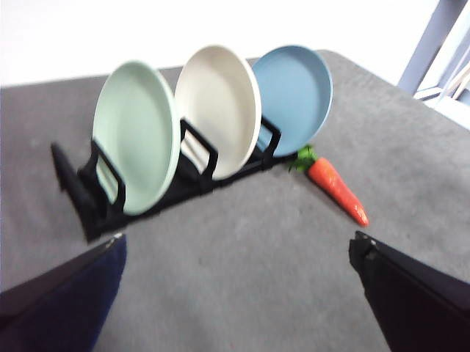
The gripper is, relative to the cream-white plate at [219, 110] in this image, on the right.
In this photo, the way the cream-white plate at [219, 110] must go, left or right, to reach the green plate at [136, 135] is left.
